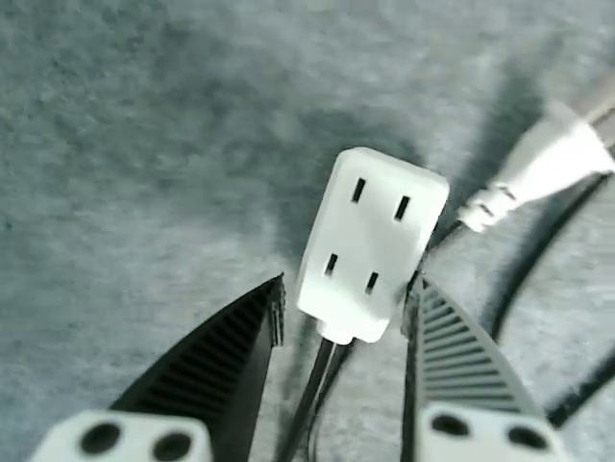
**Estimate depth: the outlet socket at (371,246).
[1] 0.124 m
[2] 0.080 m**
[1] 0.124 m

**The loose plug at (552,160): less than 0.2 m from camera?
[1] Yes
[2] No**
[1] Yes

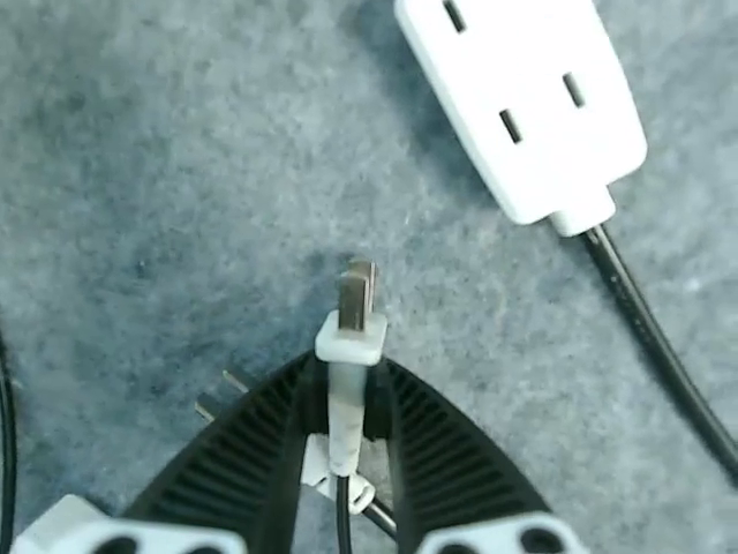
**Estimate depth: the white outlet socket at (525,104).
[1] 0.072 m
[2] 0.102 m**
[2] 0.102 m

**The point at (213,49): less than 0.2 m from camera?
[1] Yes
[2] No**
[1] Yes

